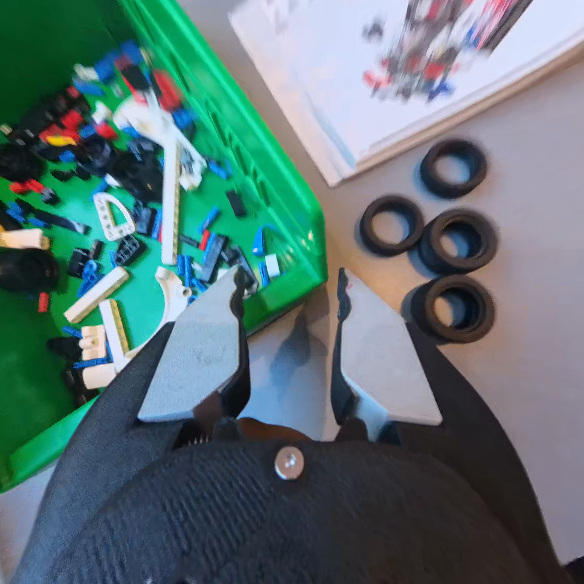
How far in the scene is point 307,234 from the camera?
104mm

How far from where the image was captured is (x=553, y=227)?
17.4cm

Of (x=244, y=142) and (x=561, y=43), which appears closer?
(x=244, y=142)

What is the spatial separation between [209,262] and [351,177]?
127 mm

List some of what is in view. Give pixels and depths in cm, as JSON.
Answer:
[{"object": "green bin", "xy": [284, 177], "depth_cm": 9.0}]

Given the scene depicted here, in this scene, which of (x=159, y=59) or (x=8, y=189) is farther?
(x=8, y=189)

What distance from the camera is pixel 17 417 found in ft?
0.451

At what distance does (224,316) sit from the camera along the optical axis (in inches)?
3.70

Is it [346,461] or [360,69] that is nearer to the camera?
[346,461]

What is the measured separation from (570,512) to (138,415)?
250mm

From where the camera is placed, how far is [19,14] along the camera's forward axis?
16.7 centimetres

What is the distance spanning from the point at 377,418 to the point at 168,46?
0.203m

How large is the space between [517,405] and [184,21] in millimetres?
274

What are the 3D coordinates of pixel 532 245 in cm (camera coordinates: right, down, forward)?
(17.0, -3.3, 17.3)

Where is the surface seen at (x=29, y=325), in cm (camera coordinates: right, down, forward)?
(-18.5, 2.4, 17.3)

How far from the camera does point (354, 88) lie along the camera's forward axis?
7.51 inches

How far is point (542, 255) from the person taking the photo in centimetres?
17.2

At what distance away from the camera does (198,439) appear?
0.217 feet
